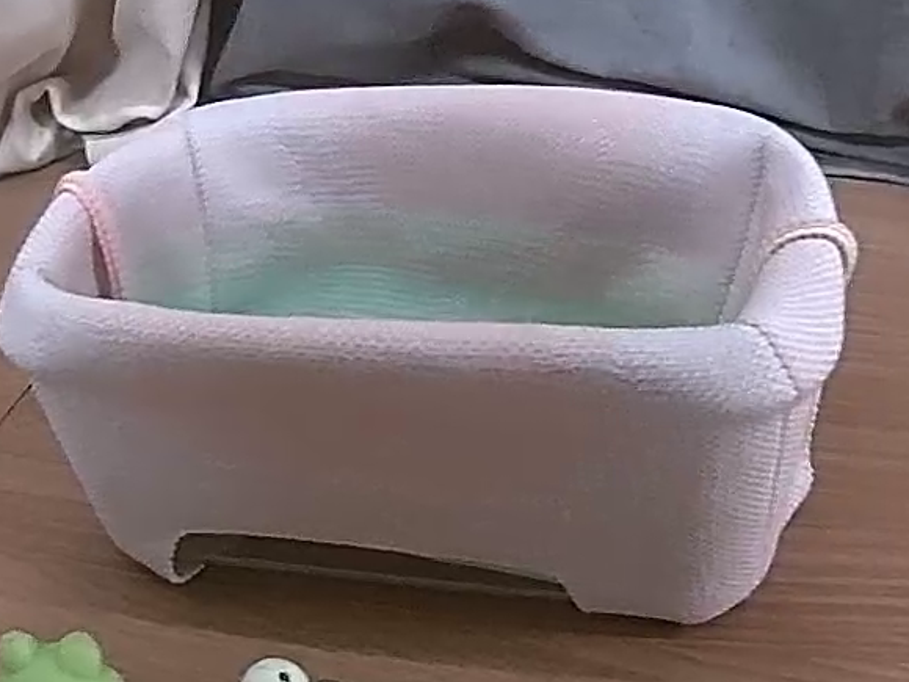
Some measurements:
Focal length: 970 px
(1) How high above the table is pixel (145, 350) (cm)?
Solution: 10.4 centimetres
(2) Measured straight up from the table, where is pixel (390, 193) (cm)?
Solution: 8.5 centimetres
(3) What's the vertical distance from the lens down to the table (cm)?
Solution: 22.7 centimetres
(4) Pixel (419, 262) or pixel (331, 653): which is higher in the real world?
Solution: pixel (419, 262)
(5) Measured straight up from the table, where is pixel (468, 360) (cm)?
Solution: 10.6 centimetres
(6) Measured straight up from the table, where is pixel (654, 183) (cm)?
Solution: 9.7 centimetres
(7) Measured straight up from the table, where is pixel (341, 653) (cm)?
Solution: 0.0 centimetres
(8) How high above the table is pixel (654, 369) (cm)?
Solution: 10.6 centimetres
